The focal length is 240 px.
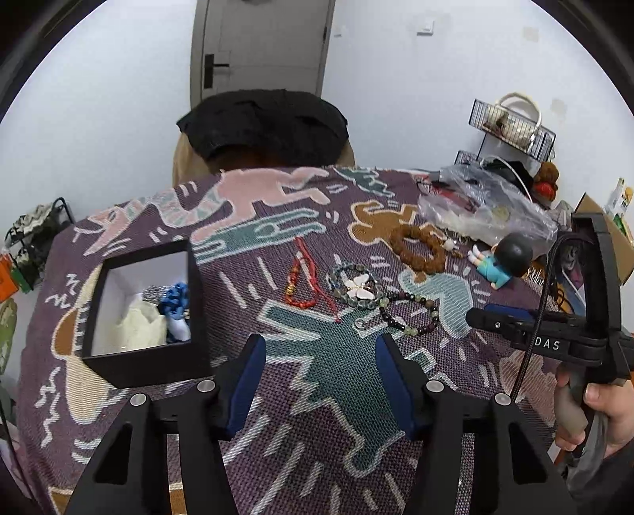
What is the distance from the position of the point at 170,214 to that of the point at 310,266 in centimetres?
25.1

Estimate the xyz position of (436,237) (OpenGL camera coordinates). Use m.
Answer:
(0.197, 0.064, -0.373)

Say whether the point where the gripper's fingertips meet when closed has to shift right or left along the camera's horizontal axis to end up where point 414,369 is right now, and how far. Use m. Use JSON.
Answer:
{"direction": "right", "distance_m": 0.038}

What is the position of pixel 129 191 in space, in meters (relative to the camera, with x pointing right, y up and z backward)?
(-1.272, 0.565, -1.198)

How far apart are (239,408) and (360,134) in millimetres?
1447

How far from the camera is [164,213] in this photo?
33.2cm

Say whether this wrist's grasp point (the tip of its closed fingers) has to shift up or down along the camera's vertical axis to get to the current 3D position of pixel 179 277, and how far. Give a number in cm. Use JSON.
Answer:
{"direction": "up", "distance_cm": 3.3}

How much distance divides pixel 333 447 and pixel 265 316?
0.136 metres

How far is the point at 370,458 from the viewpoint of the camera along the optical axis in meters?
0.147

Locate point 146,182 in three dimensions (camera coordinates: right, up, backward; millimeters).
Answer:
(-1149, 620, -1235)

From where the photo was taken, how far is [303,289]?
0.858 feet

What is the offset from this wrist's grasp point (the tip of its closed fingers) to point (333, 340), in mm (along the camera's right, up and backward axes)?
(13, -26, -91)

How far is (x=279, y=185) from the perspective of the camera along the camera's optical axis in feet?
1.358

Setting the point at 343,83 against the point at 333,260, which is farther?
the point at 343,83

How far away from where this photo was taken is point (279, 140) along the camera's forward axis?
577 mm

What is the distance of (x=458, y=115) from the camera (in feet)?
2.210

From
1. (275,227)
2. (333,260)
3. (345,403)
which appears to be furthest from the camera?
(275,227)

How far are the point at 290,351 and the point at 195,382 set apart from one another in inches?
3.52

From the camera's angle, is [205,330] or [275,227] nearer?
[205,330]

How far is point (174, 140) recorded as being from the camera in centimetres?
116.2

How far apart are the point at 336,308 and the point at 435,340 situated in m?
0.113

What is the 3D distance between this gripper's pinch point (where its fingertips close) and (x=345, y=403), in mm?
88

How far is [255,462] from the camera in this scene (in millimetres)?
137

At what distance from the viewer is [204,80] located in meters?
0.980

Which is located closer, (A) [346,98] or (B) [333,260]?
(B) [333,260]

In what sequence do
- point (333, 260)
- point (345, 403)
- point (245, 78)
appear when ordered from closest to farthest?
1. point (345, 403)
2. point (333, 260)
3. point (245, 78)

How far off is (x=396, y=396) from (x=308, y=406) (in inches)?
4.54
